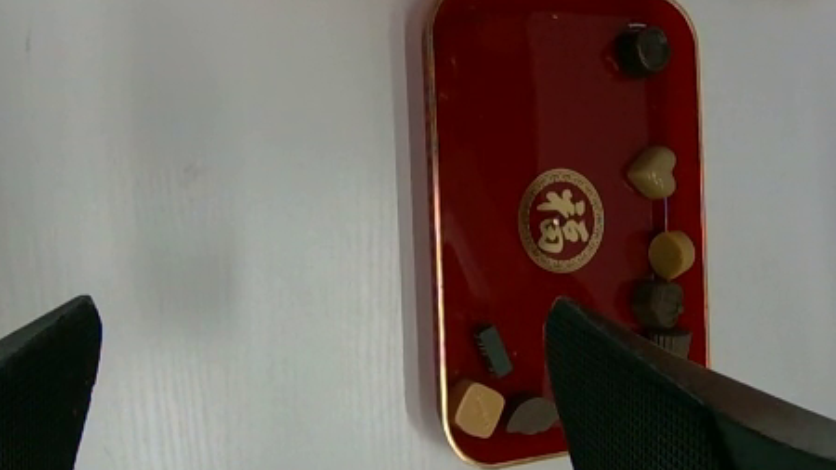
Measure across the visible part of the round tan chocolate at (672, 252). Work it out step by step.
True size ≈ 2.4 cm
Endpoints: (651, 264), (692, 243)
Apparent size = √((692 − 651)² + (264 − 243)²) = 46 px
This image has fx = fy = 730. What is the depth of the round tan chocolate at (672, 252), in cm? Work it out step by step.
Depth = focal length × true size / apparent size = 730 × 2.4 / 46 = 38.1 cm
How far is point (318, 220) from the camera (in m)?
0.343
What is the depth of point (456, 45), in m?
0.366
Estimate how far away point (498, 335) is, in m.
0.365
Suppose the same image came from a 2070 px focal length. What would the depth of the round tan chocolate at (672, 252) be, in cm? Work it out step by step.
Depth = focal length × true size / apparent size = 2070 × 2.4 / 46 = 108.0 cm
